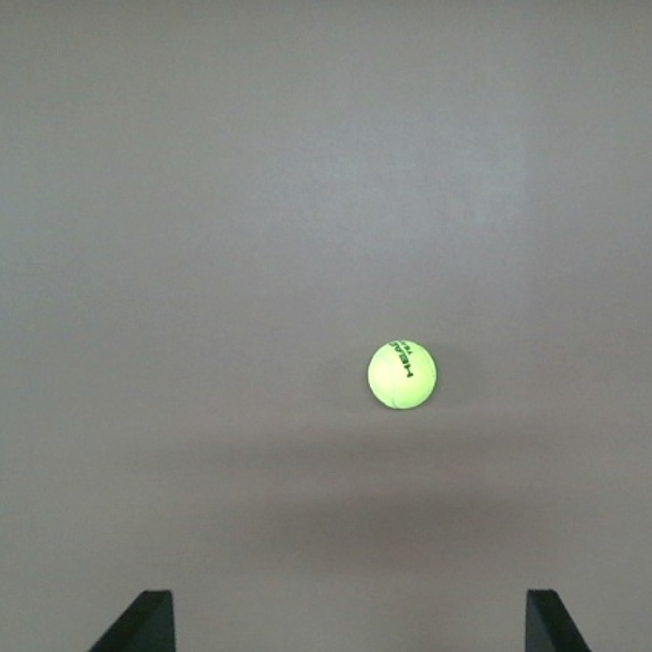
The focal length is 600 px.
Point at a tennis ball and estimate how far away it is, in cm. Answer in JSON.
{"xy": [401, 369], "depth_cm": 55.7}
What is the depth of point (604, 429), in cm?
62.2
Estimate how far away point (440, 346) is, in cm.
61.2
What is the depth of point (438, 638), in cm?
65.5
